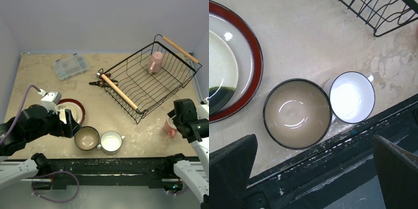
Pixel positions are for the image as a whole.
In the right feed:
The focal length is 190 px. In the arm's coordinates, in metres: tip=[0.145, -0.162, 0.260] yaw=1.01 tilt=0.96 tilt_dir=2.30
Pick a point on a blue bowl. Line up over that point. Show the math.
Blue bowl: pixel (297, 113)
Where the gripper would land: (273, 127)
Offset right in the image: about 0.051 m
Offset up in the image: about 0.026 m
Image right, in the arm's axes = (cos(yaw), sin(yaw)) = (cos(1.01), sin(1.01)) = (0.532, 0.847)
Image up, in the arm's axes = (-sin(yaw), cos(yaw)) = (-0.847, 0.532)
Move = offset right * image right + offset up * image up = 0.051 * (0.532, 0.847) + 0.026 * (-0.847, 0.532) = (0.005, 0.057) m
Goal = tip + move = (0.145, -0.162) + (0.005, 0.057) = (0.150, -0.105) m
Length of the move = sqrt(0.005^2 + 0.057^2) = 0.057 m
Lined up already (within 0.02 m)? 0.057 >= 0.02, so no
